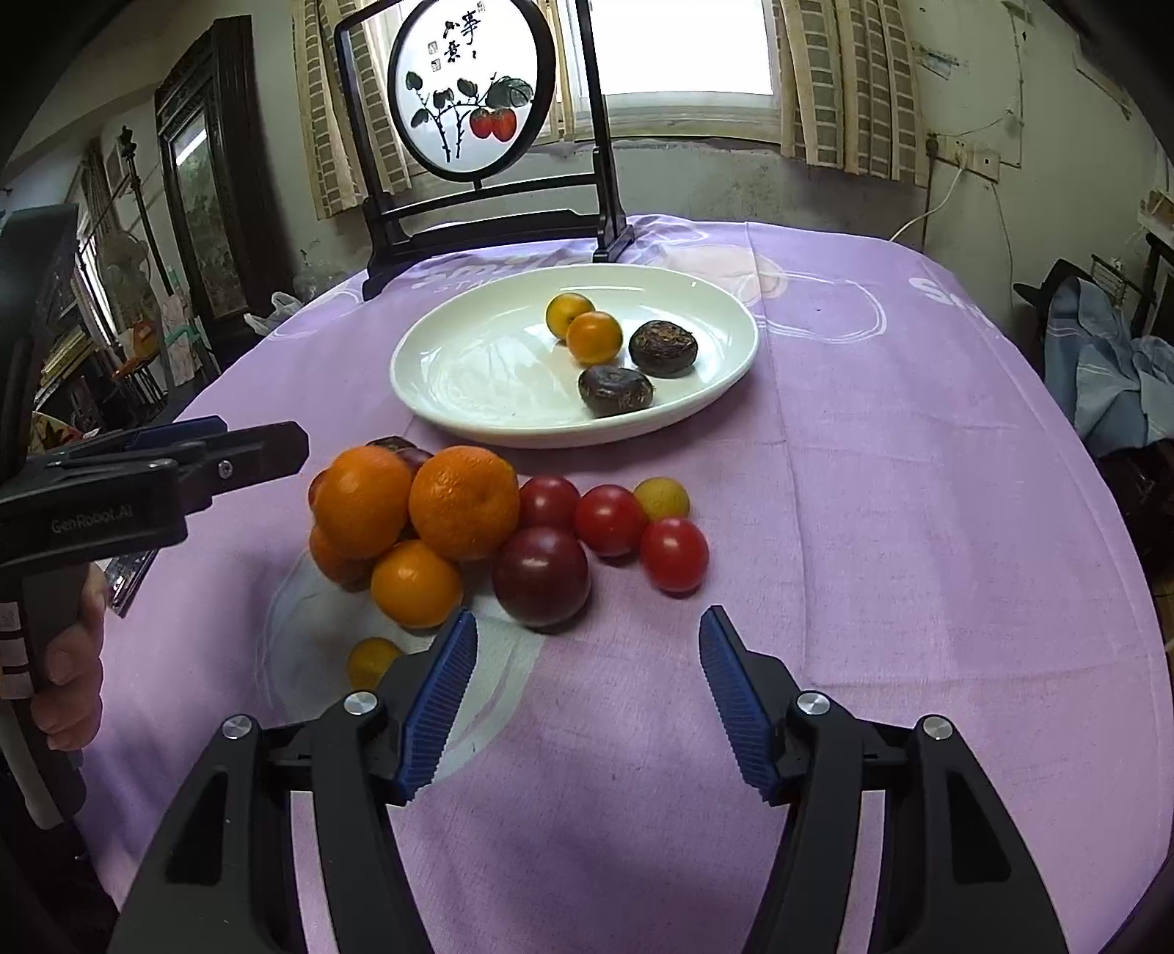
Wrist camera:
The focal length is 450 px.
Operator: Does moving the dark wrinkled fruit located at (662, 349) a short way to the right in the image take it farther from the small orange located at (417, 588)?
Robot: yes
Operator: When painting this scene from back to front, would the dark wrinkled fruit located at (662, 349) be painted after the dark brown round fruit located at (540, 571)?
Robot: no
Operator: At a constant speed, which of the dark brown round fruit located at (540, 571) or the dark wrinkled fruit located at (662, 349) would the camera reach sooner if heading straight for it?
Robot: the dark brown round fruit
